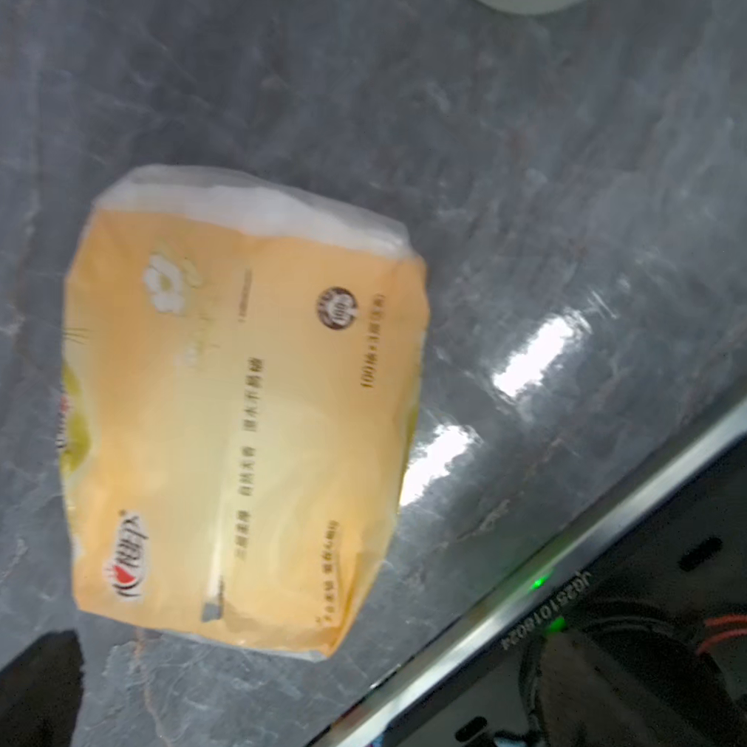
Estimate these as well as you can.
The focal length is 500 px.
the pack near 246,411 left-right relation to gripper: Left.
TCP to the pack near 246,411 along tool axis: 6.5cm.
